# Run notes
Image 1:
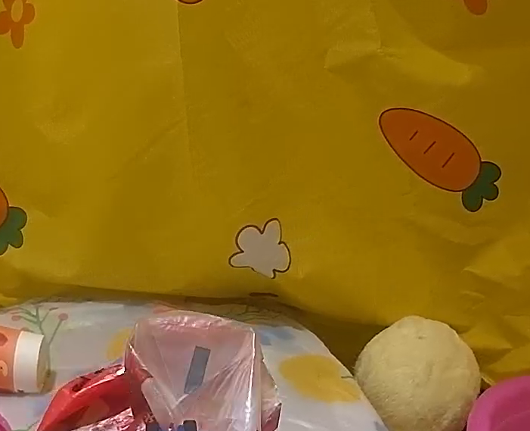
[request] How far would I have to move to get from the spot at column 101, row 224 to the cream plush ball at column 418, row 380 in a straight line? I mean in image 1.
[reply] 14.0 in
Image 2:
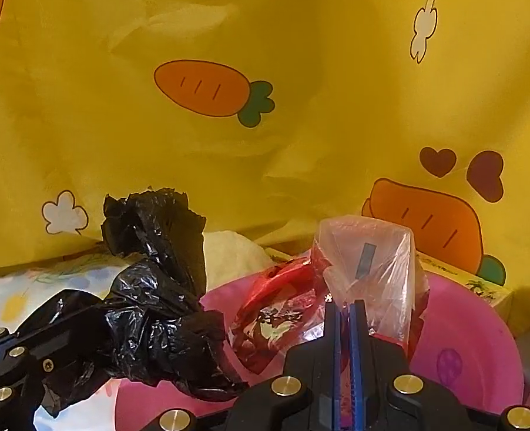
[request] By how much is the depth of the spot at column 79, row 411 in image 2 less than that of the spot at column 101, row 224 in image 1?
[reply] 8.0 in
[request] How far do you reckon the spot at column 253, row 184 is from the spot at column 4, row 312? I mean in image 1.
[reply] 12.6 in
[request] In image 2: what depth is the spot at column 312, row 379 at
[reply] 3.3 in
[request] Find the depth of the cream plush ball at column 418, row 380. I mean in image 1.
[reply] 16.5 in
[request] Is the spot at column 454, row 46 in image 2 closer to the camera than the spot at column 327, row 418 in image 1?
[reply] Yes
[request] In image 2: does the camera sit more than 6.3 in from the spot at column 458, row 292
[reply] Yes
